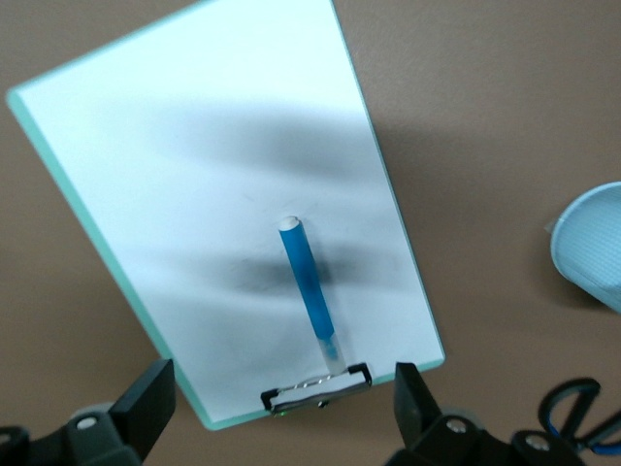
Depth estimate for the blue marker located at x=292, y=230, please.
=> Somewhere near 10.4 inches.
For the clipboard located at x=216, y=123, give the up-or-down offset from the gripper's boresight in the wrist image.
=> I'd say 4.9 inches up.
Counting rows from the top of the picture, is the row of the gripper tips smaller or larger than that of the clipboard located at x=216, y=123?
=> The row number is larger for the gripper tips.
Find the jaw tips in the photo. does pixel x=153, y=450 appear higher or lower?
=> Pixel x=153, y=450 is lower in the photo.
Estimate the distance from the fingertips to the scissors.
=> Estimated at 11.5 inches.
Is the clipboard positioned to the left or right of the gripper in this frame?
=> left
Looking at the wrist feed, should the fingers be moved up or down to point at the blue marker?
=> Nudge it up.
